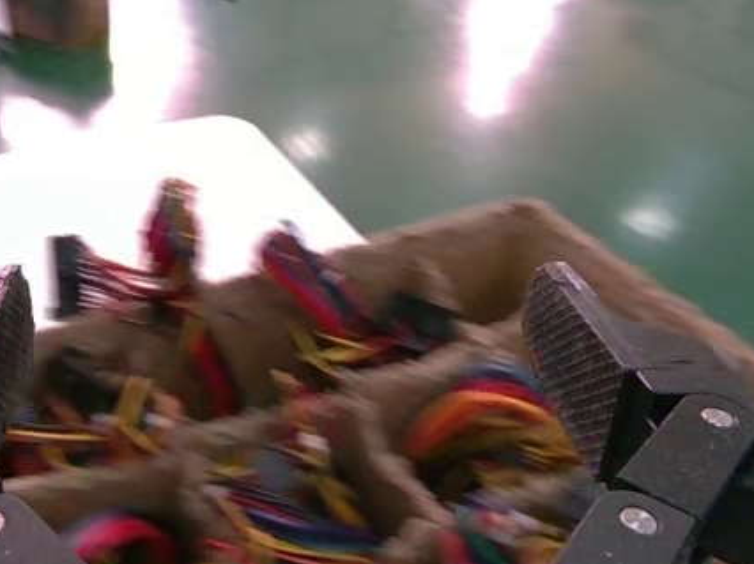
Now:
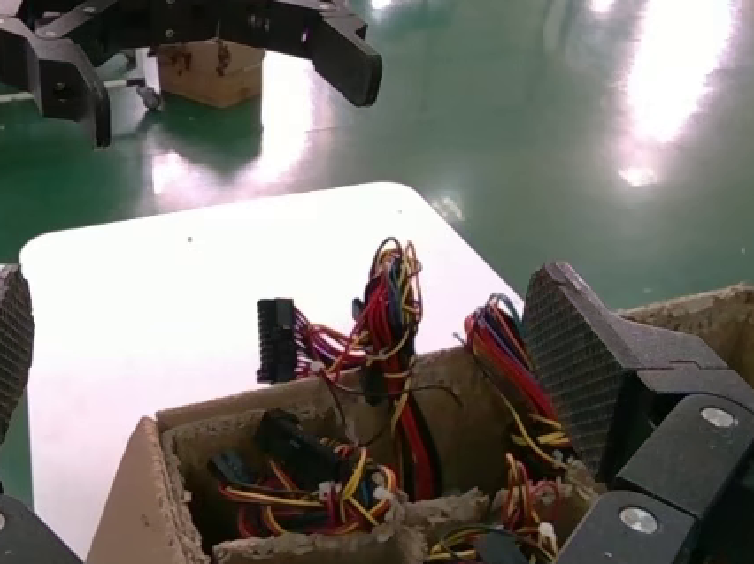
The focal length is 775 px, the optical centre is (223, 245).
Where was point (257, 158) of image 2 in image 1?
[108, 97]
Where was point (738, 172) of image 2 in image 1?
[564, 101]
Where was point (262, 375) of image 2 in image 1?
[52, 311]
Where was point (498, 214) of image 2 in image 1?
[348, 148]
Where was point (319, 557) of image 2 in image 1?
[98, 490]
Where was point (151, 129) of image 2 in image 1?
out of view
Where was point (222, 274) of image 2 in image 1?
[51, 216]
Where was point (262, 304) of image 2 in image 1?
[52, 241]
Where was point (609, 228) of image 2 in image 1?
[450, 158]
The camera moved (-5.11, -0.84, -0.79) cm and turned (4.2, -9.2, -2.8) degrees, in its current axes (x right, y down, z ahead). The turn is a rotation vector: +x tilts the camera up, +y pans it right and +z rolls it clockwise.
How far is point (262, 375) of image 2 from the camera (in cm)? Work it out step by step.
Same point in image 1: (52, 311)
Lens distortion: small
Without the rotation = (52, 311) rotated by (-4.2, 9.2, 2.8) degrees = (174, 361)
Disparity in x = 174 - 262 = -88 px
Pixels from centre = 174 - 223 = -49 px
Depth = (focal length * move right - pixels from centre * move ahead) / disparity = (775 * (-5.11) - (-49) * (-0.79)) / (-88) = (-3960.25 - 38.71) / (-88) = -3998.96 / (-88) = 45.4 cm
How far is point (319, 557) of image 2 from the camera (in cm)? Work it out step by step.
Same point in image 1: (98, 490)
Lens distortion: small
Without the rotation = (98, 490) rotated by (-4.2, 9.2, 2.8) degrees = (209, 547)
Disparity in x = 209 - 319 = -110 px
Pixels from centre = 209 - 223 = -14 px
Depth = (focal length * move right - pixels from centre * move ahead) / disparity = (775 * (-5.11) - (-14) * (-0.79)) / (-110) = (-3960.25 - 11.06) / (-110) = -3971.31 / (-110) = 36.1 cm
